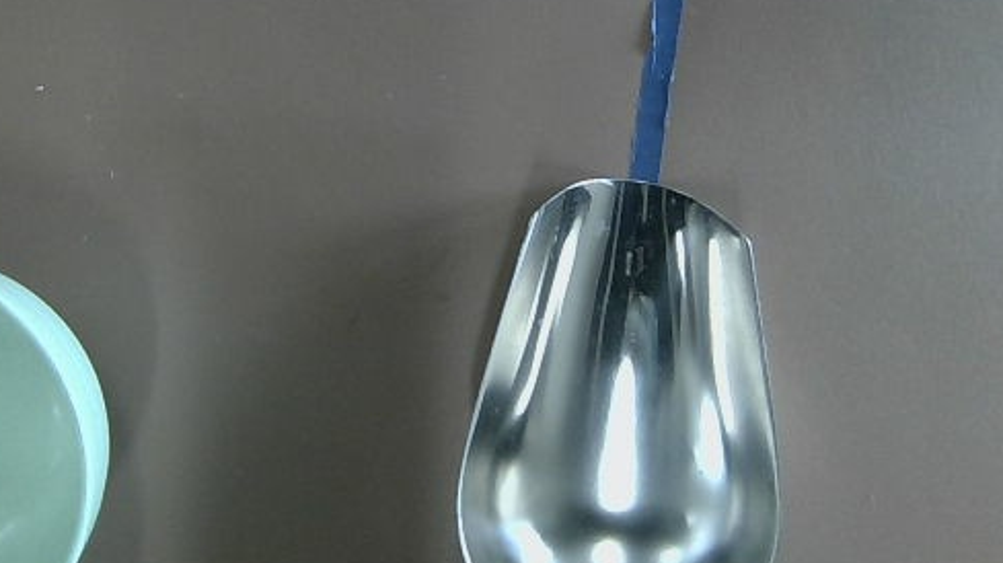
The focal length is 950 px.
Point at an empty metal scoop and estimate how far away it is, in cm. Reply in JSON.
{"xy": [625, 416], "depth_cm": 30.2}
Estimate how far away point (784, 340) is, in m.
0.320
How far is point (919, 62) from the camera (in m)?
0.311
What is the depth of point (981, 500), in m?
0.317
